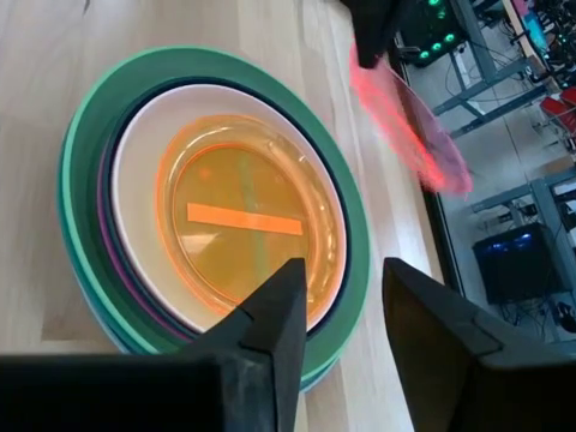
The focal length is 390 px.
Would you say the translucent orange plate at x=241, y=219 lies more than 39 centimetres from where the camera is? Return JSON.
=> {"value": false}
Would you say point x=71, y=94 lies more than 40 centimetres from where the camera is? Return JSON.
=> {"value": false}
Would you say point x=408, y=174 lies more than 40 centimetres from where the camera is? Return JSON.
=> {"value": true}
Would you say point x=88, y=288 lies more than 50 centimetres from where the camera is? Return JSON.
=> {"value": false}
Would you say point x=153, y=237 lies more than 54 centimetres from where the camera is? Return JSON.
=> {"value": false}
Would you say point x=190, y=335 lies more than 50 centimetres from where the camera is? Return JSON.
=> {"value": false}
